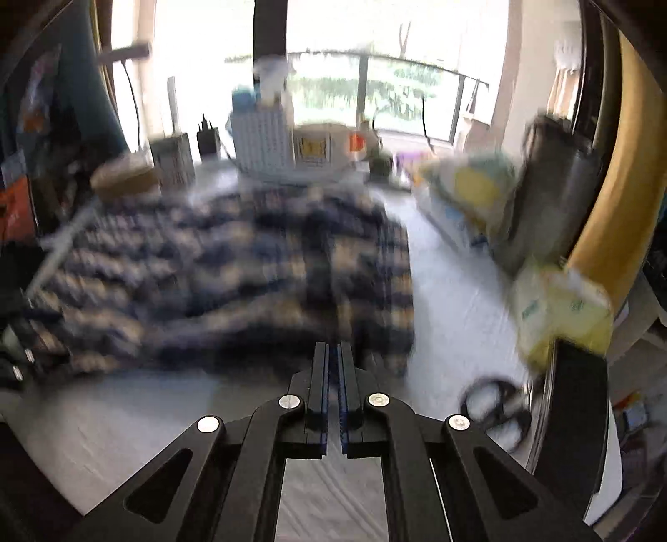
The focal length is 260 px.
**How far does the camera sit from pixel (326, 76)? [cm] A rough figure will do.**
The camera is 137 cm from pixel (326, 76).

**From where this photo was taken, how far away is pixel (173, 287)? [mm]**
The depth is 182 mm.

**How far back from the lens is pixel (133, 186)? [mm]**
Roughly 358 mm from the viewpoint.

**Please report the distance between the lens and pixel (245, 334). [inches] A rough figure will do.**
About 6 in from the camera.

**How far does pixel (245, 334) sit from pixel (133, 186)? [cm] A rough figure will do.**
It comes to 45 cm.

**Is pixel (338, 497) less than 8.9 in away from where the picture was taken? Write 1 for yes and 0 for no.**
1

